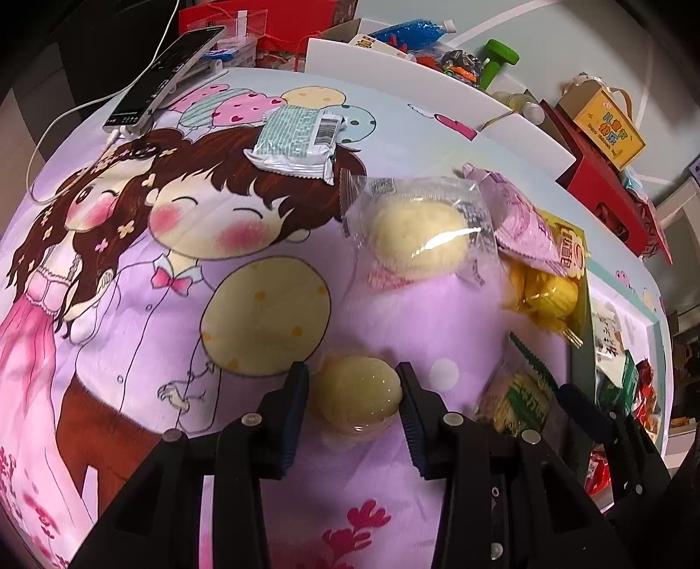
> Which is further off, point (237,123) or point (397,507)?
Point (237,123).
> Compute the depth of point (498,97) in camera coordinates. No need to be exact. Spell it out.
Forty centimetres.
> Checking: how far is point (266,376) from my camera right now? No need to be exact. Spell it out.
Twelve centimetres.
> Please tell me the depth of point (188,401) as seen from the camera. No need to be exact. Spell it out.
Eleven centimetres.
> I want to know how far point (445,186) is from the camera. No need to be exact. Spell it out.
Thirteen centimetres.
